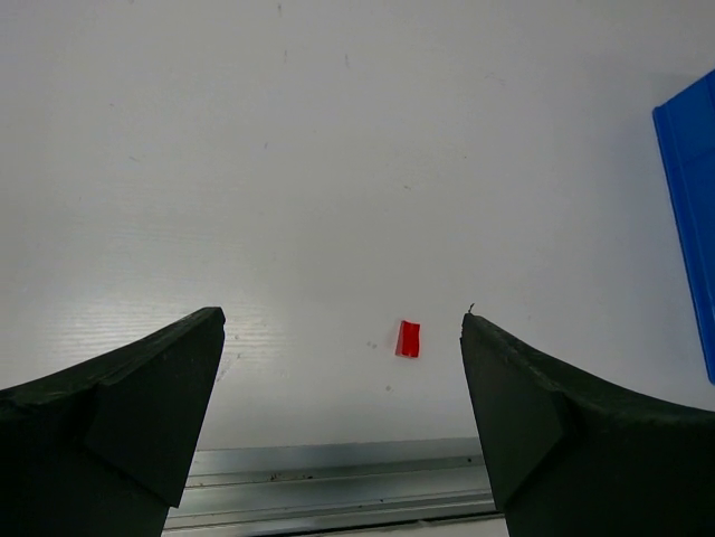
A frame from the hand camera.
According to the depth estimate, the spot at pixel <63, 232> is 357 mm from the camera.
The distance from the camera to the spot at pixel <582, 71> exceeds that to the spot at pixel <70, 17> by 126 mm.
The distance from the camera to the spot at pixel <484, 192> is 455 mm.
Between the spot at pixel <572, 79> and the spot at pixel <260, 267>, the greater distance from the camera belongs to the spot at pixel <572, 79>.
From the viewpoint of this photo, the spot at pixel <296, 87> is 435 mm away.
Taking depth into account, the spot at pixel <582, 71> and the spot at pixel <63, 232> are 583 mm apart.
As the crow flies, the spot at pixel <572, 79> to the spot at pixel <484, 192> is 205 mm.
